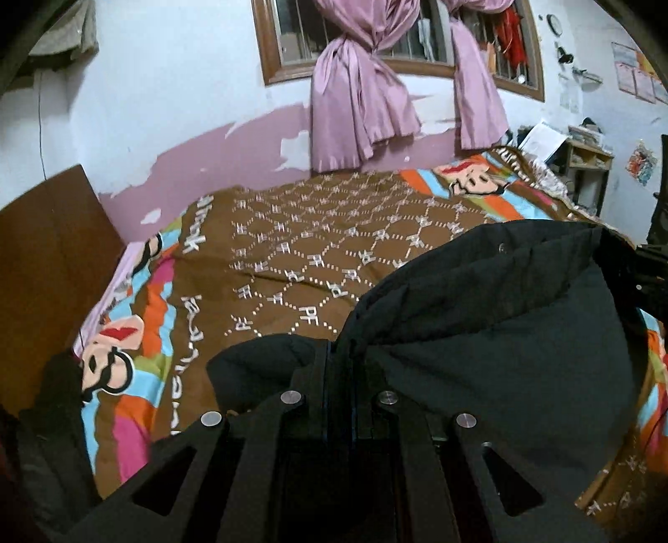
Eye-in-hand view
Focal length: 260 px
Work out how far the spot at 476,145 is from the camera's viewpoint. Somewhere near 1022 millimeters.
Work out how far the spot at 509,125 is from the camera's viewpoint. Somewhere near 1049 millimeters.
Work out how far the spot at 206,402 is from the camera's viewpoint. Somewhere near 285 millimeters.
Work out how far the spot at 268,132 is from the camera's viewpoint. Somewhere near 873 millimeters.
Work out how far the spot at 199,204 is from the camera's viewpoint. Somewhere near 754 millimeters.
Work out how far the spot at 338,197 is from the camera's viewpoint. Somewhere near 807 millimeters.
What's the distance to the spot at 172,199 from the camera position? It's 899 millimeters away.
